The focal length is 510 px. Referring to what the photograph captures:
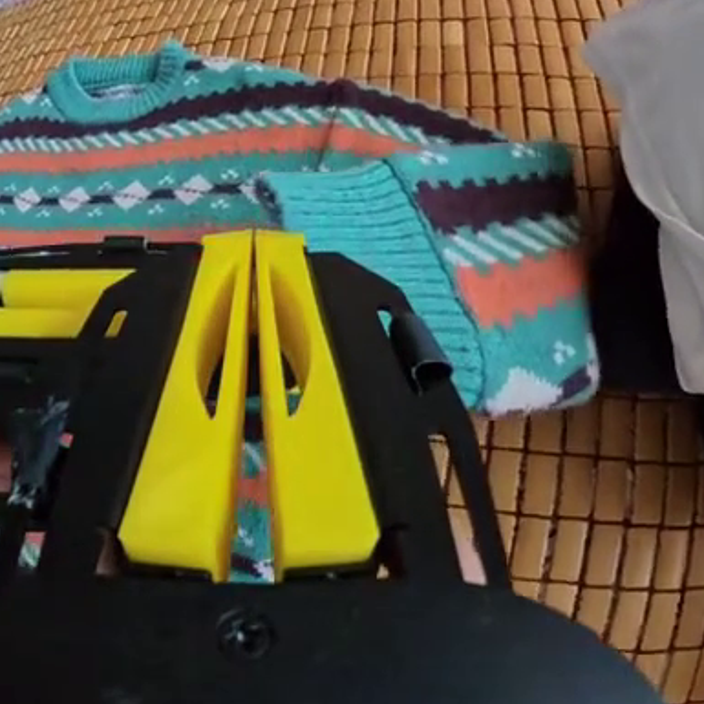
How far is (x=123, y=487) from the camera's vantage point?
2.57 inches

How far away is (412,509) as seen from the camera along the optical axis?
0.234 feet

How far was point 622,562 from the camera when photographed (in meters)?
0.333

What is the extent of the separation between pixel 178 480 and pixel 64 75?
2.271 ft

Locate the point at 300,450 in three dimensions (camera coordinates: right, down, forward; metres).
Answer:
(-0.007, 0.014, 0.075)

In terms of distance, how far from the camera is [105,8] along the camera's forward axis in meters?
0.640

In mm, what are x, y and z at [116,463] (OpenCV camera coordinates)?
(-32, 17, 67)

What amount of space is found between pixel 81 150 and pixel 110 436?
0.574m

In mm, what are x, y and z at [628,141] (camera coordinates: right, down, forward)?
(170, -114, 271)

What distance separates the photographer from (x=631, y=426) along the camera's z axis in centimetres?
35.6

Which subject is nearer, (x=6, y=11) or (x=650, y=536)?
(x=650, y=536)

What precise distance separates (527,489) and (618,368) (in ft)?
0.343

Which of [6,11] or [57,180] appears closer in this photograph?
[57,180]

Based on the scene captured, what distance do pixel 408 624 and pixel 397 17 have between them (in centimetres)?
60.9

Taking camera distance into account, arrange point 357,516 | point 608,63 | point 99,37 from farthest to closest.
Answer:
point 99,37, point 608,63, point 357,516

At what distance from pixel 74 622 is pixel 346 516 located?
36mm

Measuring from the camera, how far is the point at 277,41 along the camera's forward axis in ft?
1.736

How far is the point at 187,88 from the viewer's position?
0.503 m

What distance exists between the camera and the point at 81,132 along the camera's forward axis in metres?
0.517

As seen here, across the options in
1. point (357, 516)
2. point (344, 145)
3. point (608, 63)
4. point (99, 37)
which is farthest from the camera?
point (99, 37)

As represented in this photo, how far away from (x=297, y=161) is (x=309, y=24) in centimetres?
22.7

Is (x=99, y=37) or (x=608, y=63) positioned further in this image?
(x=99, y=37)

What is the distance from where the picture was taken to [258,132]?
467mm
